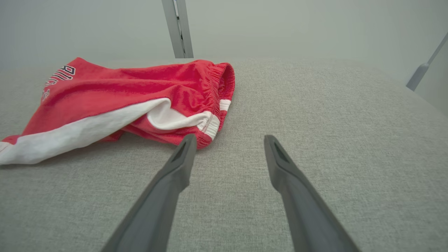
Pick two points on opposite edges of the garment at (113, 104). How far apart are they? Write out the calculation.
Actual size ≈ 21.4 cm
Endpoints: (35, 112), (232, 94)
Size in the image = √((232 − 35)² + (112 − 94)²) = 198 px
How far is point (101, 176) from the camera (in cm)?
16.6
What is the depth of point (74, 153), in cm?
18.5
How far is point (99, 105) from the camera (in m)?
0.158
